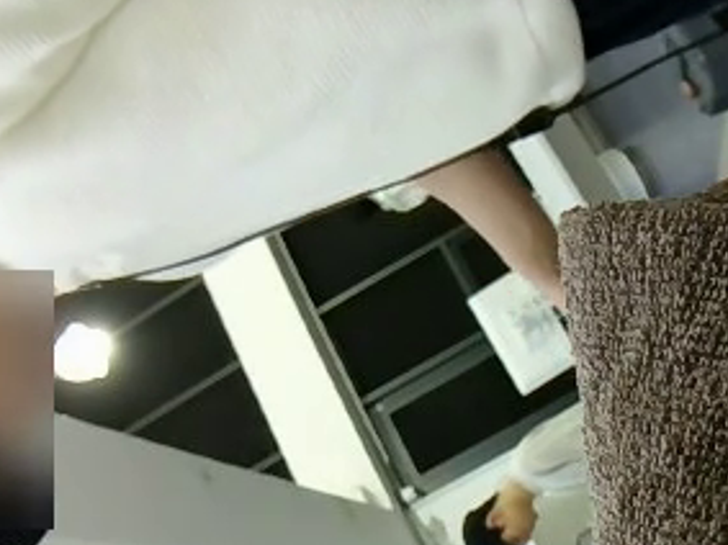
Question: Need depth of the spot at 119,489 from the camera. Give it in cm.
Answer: about 325.0 centimeters

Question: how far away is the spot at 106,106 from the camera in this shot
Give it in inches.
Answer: about 22.1 inches

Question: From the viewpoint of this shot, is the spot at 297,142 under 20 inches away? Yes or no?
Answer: no

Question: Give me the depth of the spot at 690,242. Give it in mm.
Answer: about 126 millimeters

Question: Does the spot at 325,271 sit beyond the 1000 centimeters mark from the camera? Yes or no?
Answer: no

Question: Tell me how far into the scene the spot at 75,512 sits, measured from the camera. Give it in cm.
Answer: about 292.8 centimeters

